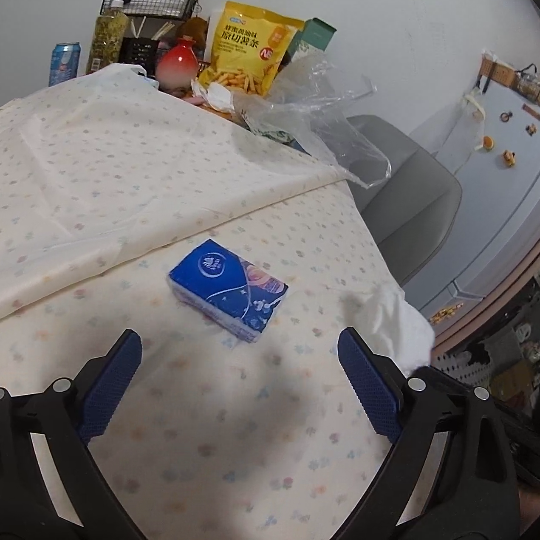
When the can and the yellow chip bag are compared by camera distance, the farther is the yellow chip bag.
A ruler laid along the blue tissue pack would read about 3 in.
The camera's distance to the blue tissue pack comes out to 7 in.
The estimated distance from the yellow chip bag located at (247,43) to the blue tissue pack located at (228,289) is 24 in.
